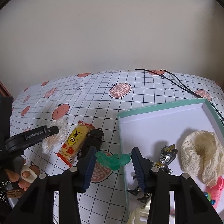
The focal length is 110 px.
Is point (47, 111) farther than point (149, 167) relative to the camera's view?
Yes

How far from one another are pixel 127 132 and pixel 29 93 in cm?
69.2

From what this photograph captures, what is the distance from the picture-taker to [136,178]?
0.151 meters

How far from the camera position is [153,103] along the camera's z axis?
254 mm

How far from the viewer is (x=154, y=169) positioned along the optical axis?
6.7cm

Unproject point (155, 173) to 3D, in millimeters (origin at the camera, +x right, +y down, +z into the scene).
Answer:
(32, 44, 63)

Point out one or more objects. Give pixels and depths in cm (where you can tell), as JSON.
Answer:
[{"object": "teal box", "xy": [171, 104], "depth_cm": 20.7}, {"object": "yellow snack packet", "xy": [73, 143], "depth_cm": 19.8}, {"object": "black toy car", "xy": [92, 141], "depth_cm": 19.5}, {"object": "pink comb", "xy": [217, 189]}, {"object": "green squishy toy", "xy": [113, 159], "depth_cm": 11.9}]

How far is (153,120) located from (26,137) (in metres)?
0.244

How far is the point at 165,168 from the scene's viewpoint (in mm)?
127

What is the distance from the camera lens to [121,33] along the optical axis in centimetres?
30.9

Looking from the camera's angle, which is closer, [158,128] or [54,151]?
[158,128]

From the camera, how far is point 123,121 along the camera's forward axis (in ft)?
0.755

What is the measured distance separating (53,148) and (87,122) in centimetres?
11.5

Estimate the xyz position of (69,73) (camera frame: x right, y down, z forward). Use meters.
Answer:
(-0.229, -0.213, 0.509)

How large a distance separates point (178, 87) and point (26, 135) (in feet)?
1.266

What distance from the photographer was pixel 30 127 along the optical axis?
31.6 centimetres

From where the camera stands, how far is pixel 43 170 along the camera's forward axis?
0.195 metres

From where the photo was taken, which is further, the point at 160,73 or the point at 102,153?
the point at 160,73
